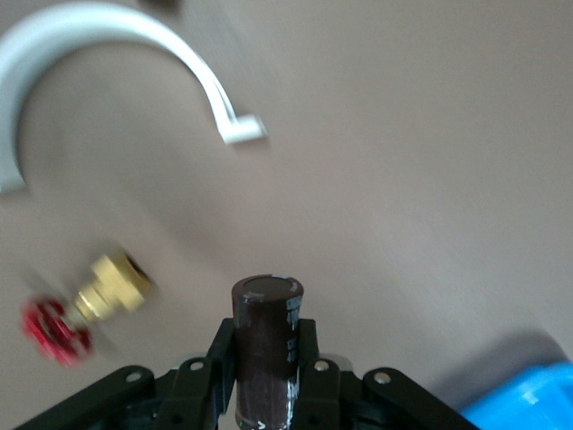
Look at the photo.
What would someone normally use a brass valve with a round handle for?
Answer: It is used to turn the flow of a liquid or gas on and off or to adjust it.
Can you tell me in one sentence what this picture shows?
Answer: A black gripper holds a dark brown cylinder above a plain greyish-beige surface, with a curved white piece, a brass fitting with a red handle and part of something bright blue around it.
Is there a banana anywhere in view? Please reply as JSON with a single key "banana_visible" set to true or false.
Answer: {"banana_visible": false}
What's the distance from my viewpoint to the red-handled brass valve at pixel x=80, y=307? Tell me briefly.
Answer: I'd estimate 23.6cm.
